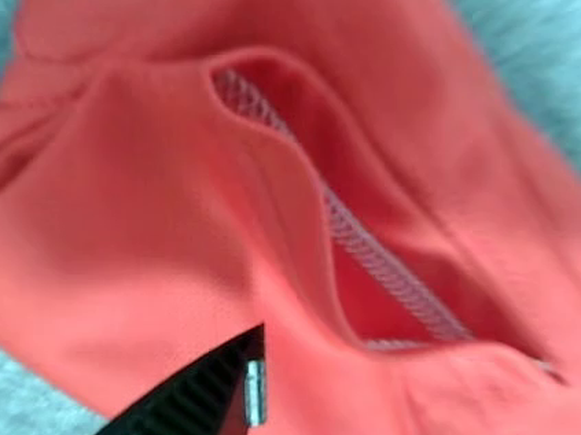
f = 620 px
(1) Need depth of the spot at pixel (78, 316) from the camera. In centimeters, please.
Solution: 13.3 centimeters
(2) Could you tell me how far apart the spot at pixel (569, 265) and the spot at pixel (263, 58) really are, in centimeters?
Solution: 8.4 centimeters
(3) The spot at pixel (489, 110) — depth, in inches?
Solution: 5.3 inches
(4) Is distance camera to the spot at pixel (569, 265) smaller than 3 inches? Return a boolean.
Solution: false
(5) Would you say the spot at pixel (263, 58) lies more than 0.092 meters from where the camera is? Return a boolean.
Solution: true
